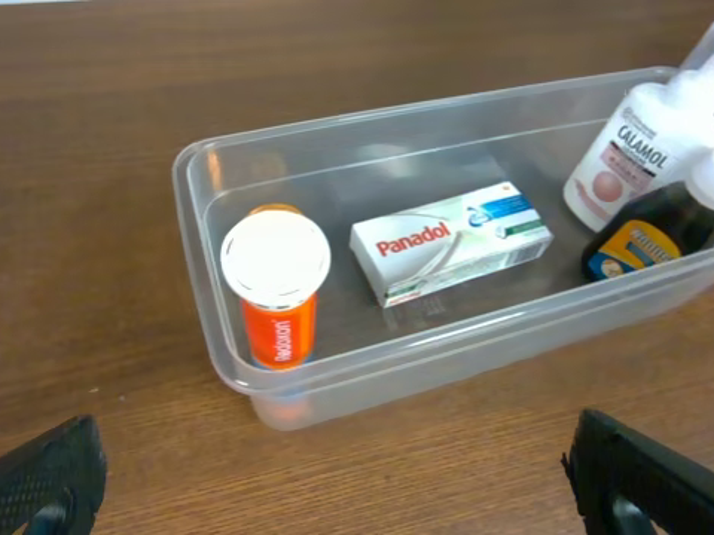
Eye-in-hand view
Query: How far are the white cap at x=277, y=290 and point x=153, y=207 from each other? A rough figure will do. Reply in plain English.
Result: Looks like 9 inches.
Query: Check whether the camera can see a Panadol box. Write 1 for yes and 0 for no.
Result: 1
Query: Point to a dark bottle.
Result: x=668, y=222
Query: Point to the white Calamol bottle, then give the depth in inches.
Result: x=647, y=137, 12 inches
